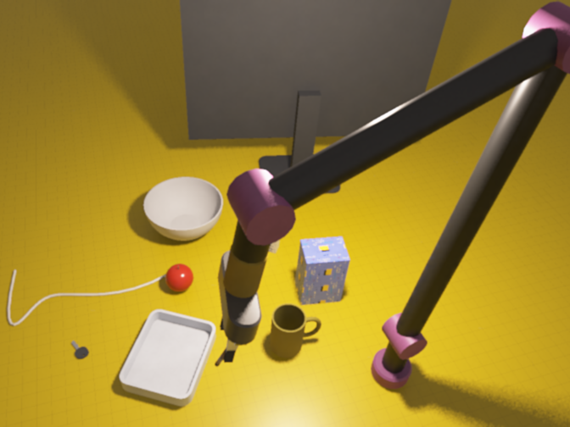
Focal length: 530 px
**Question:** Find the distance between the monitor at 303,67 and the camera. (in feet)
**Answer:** 4.2 ft

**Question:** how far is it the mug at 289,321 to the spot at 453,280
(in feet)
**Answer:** 1.4 ft

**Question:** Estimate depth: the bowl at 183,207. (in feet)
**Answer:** 4.5 ft

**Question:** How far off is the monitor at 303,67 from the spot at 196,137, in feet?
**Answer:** 1.1 ft

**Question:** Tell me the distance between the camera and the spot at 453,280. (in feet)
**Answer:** 4.2 ft

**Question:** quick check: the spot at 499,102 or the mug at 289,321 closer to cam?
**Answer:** The mug at 289,321

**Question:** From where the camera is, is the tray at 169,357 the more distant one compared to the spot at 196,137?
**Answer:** No

